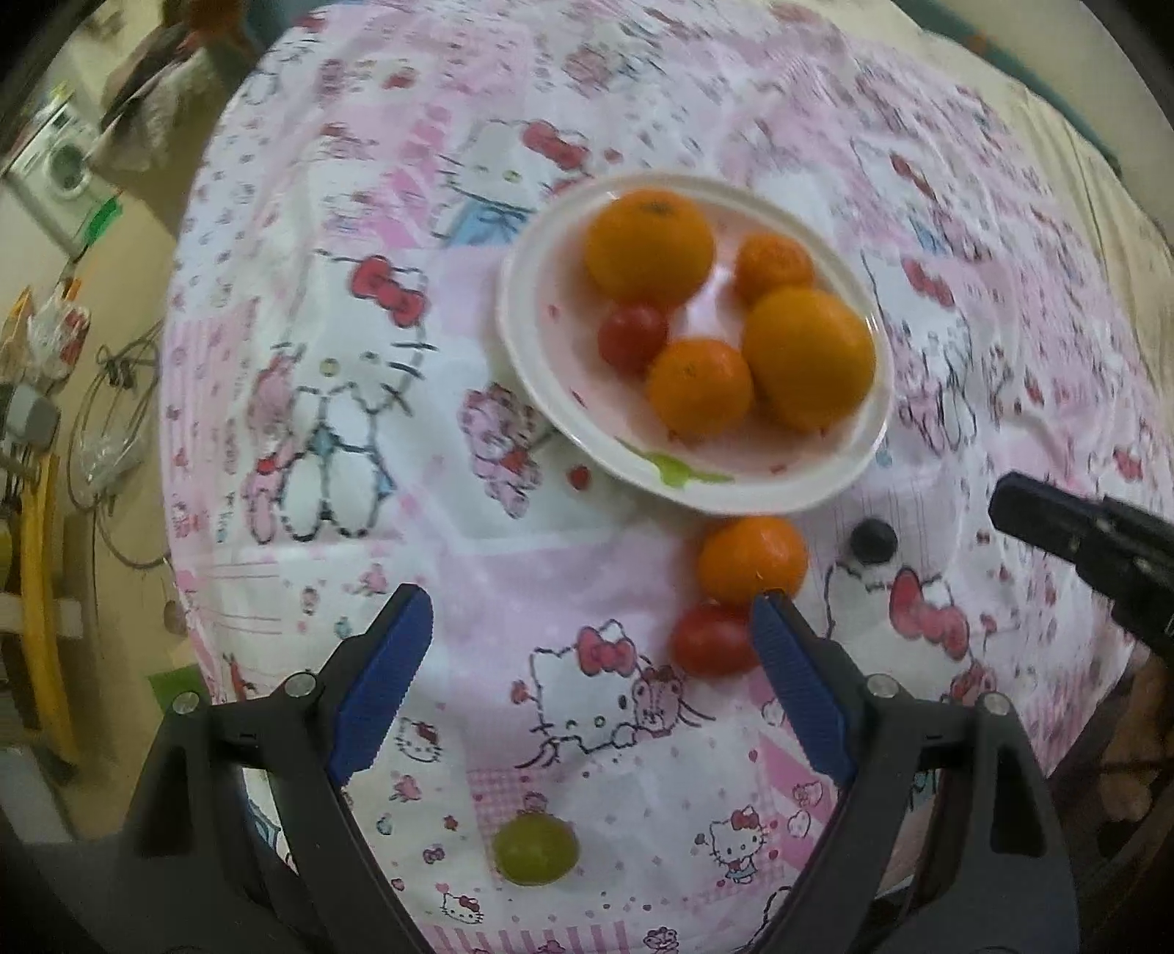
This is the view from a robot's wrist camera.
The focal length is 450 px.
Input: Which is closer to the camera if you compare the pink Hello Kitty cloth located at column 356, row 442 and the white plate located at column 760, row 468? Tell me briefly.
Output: The pink Hello Kitty cloth is closest.
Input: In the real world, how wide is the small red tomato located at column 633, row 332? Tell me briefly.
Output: About 2.7 cm across.
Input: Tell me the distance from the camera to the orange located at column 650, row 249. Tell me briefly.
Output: I'd say 17.4 cm.
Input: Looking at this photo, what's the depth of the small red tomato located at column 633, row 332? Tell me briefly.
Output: 18.4 cm, roughly.
